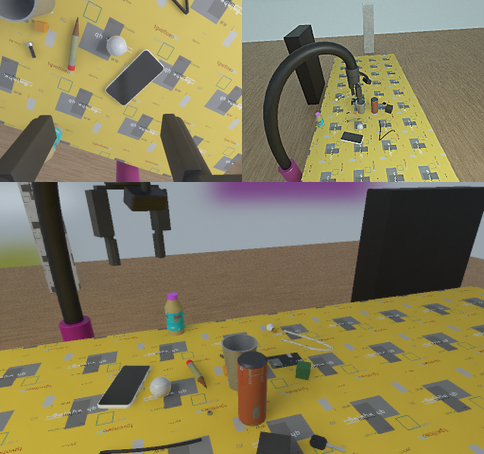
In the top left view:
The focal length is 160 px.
Operator: please estimate depth for the cube seen at [41, 26]
Give it in cm.
Robot: 33.6
Operator: depth from camera for the bolt seen at [31, 48]
Give it in cm.
Robot: 36.2
Operator: Which is at less depth: the phone seen at [135, 77] or the ball seen at [116, 46]?
Robot: ball
Operator: Report the point-to-point distance between the marker seen at [74, 47] and the ball seen at [116, 46]. Give it in cm.
Robot: 9.7
Operator: Where along the depth axis is the marker seen at [74, 47], counting from the camera? Give it in cm.
Robot: 35.6
Operator: How far does the camera sit from the spot at pixel [51, 1]? Give it in cm.
Robot: 30.6
Operator: Determine whether the spot at pixel [89, 92] is positioned at a distance of less than 30cm from the camera. (Y/N)
Robot: N
